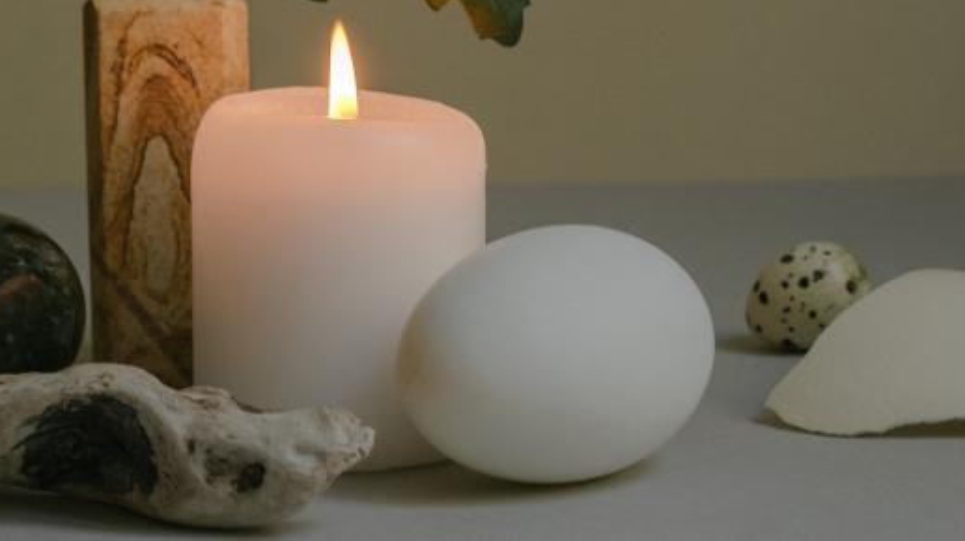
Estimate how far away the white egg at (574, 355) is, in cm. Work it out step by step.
Opposite edges: (397, 361), (714, 361)
True size ~ 6.2 cm
Size in the image = 714 - 397 = 317 px
Focal length ~ 3770 px
Depth = focal length * true size / size in the image = 3770 * 6.2 / 317 = 73.7 cm
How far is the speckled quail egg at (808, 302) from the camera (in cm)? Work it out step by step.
Opposite edges: (755, 337), (846, 248)
True size ~ 2.9 cm
Size in the image = sqrt((846 - 755)**2 + (337 - 248)**2) = 127 px
Depth = focal length * true size / size in the image = 3770 * 2.9 / 127 = 86.1 cm
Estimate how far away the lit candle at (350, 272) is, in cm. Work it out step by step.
Opposite edges: (339, 22), (339, 406)
True size ~ 7.9 cm
Size in the image = 406 - 22 = 384 px
Depth = focal length * true size / size in the image = 3770 * 7.9 / 384 = 77.6 cm
